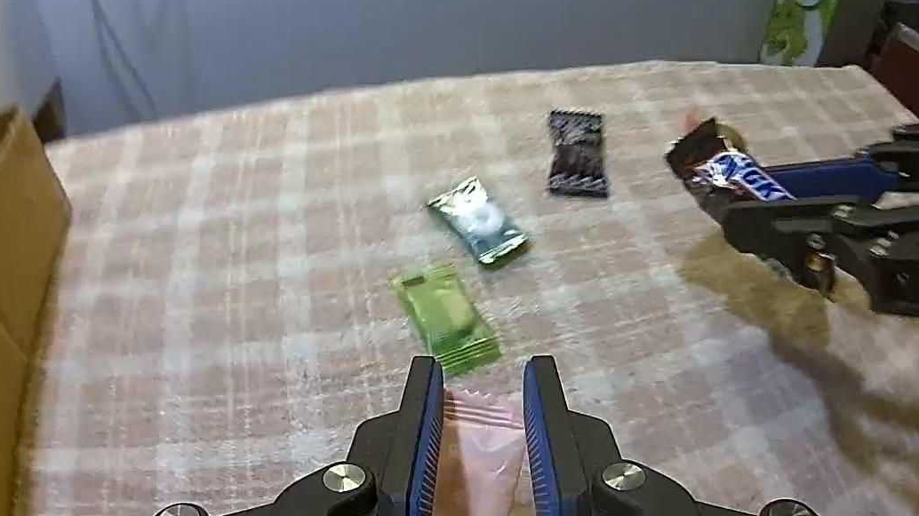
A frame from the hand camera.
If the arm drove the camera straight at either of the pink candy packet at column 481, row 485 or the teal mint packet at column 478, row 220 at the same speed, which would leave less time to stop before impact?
the pink candy packet

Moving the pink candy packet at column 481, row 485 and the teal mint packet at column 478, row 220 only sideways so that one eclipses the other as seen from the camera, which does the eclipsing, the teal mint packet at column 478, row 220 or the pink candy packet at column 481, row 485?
the pink candy packet

